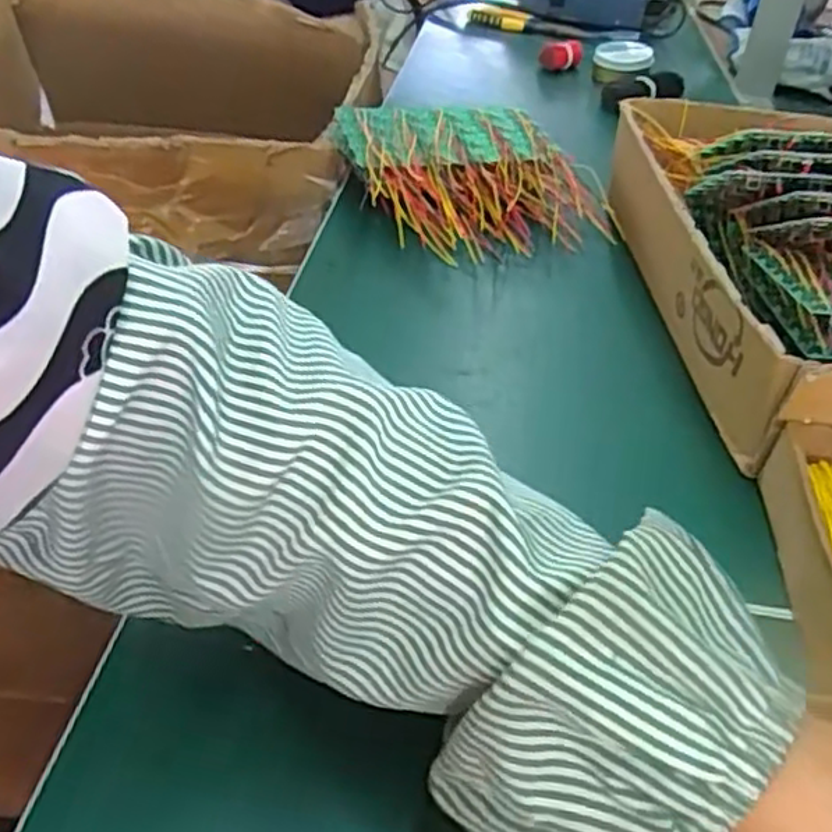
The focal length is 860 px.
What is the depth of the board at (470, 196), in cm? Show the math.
Opposite edges: (328, 129), (613, 240)
Actual span ≈ 24.9 cm
Span in pixels = sqrt((613 - 328)^2 + (240 - 129)^2) = 306 px
Depth = focal length * actual span / span in pixels = 860 * 24.9 / 306 = 70.0 cm
